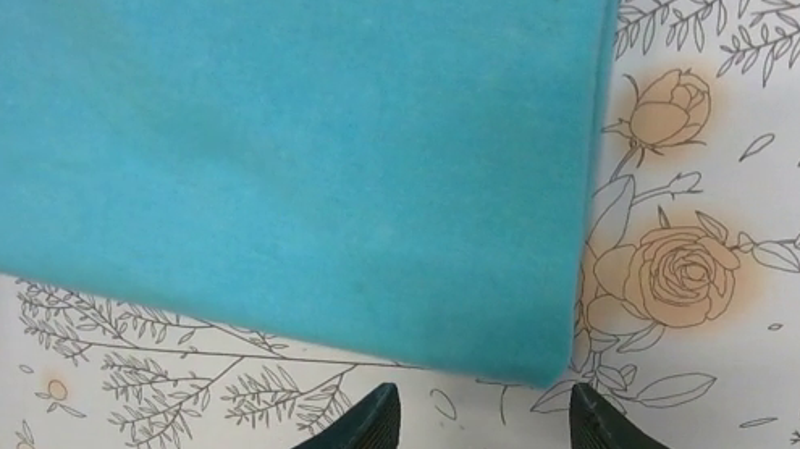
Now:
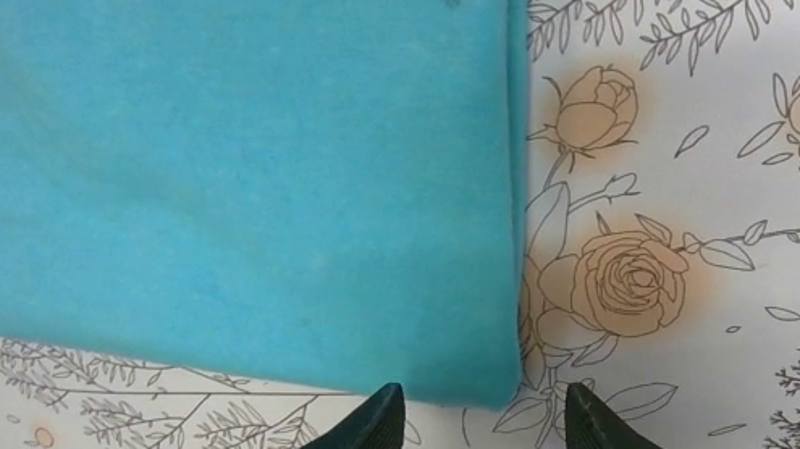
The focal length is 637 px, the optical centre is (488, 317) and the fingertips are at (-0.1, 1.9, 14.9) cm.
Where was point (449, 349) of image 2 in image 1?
[501, 326]
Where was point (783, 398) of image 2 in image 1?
out of view
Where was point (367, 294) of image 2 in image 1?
[428, 266]
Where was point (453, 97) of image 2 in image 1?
[544, 83]
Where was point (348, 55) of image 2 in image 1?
[441, 34]
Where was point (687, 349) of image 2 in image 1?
[729, 343]
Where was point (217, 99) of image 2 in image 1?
[302, 64]
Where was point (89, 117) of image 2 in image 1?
[168, 68]
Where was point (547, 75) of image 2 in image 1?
[627, 72]
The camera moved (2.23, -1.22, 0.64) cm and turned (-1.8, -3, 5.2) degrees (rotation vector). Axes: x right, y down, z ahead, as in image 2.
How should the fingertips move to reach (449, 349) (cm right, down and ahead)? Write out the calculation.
Match in image 1: (501, 326)
Lens distortion: small
Without the rotation = (501, 326) rotated by (1.8, 3, -5.2) degrees = (534, 303)
Disparity in x = 534 - 449 = 85 px
Pixels from centre = 534 - 488 = 46 px
Depth = (focal length * move right - pixels from centre * move ahead) / disparity = (637 * 2.23 - 46 * 0.64) / 85 = (1420.51 - 29.44) / 85 = 1391.07 / 85 = 16.4 cm
Right of the camera = (x - centre x) * depth / focal length = (449 - 488) * 16.4 / 637 = -1.0 cm
Down from the camera = (y - centre y) * depth / focal length = (349 - 317) * 16.4 / 637 = 0.8 cm
Offset = (right, down, depth) - fingertips = (-1.0, 0.8, 16.4) - (-0.1, 1.9, 14.9) = (-0.9, -1.1, 1.5) cm
Would the fingertips close on that exact spot? no
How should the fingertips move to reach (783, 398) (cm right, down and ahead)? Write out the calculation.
Match in image 1: out of view, so can't triangulate
Depth ~ 14.7 cm
Right of the camera = (x - centre x) * depth / focal length = (783 - 488) * 14.7 / 637 = 6.8 cm
Down from the camera = (y - centre y) * depth / focal length = (398 - 317) * 14.7 / 637 = 1.9 cm
Offset = (right, down, depth) - fingertips = (6.8, 1.9, 14.7) - (-0.1, 1.9, 14.9) = (6.9, 0.0, -0.2) cm
Would the fingertips close on that exact spot? no
